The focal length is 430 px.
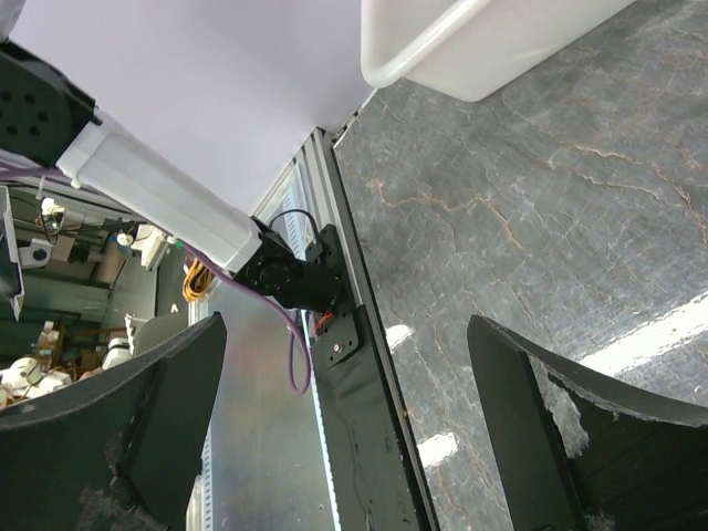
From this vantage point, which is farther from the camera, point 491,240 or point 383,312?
point 383,312

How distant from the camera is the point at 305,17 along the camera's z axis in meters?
0.600

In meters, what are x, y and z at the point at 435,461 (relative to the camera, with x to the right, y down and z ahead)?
(0.077, 0.180, 0.397)

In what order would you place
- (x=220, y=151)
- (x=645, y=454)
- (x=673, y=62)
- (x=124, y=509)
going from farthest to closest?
(x=220, y=151) → (x=673, y=62) → (x=124, y=509) → (x=645, y=454)

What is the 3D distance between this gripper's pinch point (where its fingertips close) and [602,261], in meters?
0.255

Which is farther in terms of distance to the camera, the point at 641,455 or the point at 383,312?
the point at 383,312

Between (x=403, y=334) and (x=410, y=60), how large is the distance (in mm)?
269

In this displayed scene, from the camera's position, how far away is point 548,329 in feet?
1.120

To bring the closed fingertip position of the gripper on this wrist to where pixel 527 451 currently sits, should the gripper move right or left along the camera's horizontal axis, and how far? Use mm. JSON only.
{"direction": "right", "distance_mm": 44}

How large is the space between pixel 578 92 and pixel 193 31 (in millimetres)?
496

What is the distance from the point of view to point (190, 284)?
97.8cm

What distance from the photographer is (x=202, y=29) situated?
585 millimetres

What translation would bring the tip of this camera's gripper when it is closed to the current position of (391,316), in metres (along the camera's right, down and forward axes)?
(0.046, 0.036, 0.341)

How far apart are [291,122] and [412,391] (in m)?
0.500

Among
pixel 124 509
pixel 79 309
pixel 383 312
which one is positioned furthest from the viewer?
pixel 79 309

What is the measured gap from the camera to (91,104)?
1.196ft

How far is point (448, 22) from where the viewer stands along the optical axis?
332mm

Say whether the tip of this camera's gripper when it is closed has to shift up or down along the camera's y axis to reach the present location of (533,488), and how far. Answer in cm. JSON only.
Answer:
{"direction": "down", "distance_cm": 3.1}

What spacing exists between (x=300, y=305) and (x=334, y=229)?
13.4 cm

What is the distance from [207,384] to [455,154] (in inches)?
15.83

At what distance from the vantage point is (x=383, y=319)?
0.500 meters

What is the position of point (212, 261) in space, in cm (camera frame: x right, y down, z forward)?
(-15.9, -0.6, 49.4)

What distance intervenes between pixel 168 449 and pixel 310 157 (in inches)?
26.56

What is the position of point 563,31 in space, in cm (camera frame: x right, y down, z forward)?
(17.9, -19.9, 36.2)

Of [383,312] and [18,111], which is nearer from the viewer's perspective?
[18,111]

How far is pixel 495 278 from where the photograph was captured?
0.391 metres

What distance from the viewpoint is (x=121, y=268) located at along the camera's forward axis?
19.823 ft
